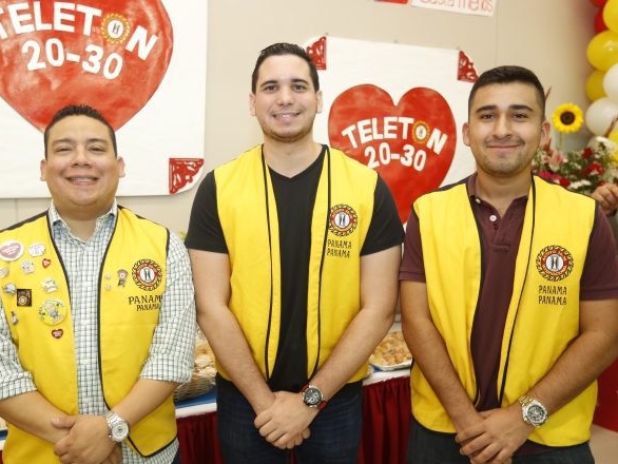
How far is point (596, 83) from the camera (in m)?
3.703
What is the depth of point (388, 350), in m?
2.555
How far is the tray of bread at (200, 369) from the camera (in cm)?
215.2
